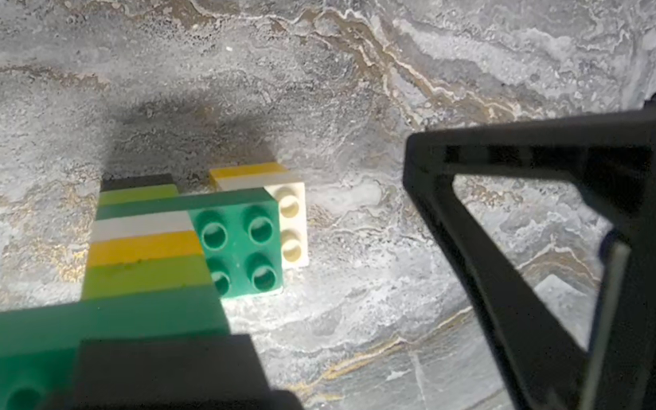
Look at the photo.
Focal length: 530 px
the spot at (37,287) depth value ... 0.213 m
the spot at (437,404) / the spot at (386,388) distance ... 0.028 m
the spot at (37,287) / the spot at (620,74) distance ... 0.276 m
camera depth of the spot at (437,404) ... 0.297 m
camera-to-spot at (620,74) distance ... 0.283 m
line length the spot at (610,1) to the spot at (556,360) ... 0.205 m
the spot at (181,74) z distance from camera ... 0.212 m
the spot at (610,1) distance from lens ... 0.273 m
